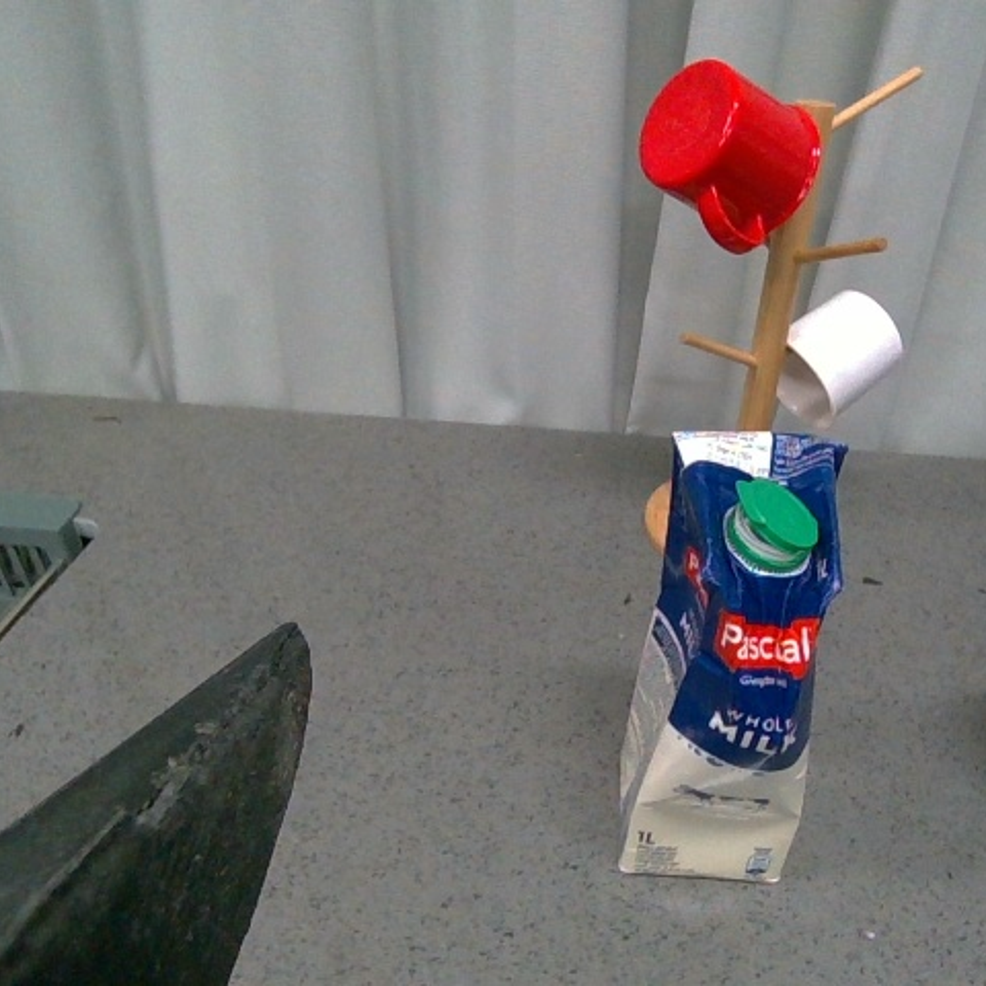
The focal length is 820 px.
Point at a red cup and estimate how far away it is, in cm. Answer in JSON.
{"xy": [728, 148], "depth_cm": 39.3}
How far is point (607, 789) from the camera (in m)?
0.41
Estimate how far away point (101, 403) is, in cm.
71.4
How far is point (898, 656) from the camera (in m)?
0.51
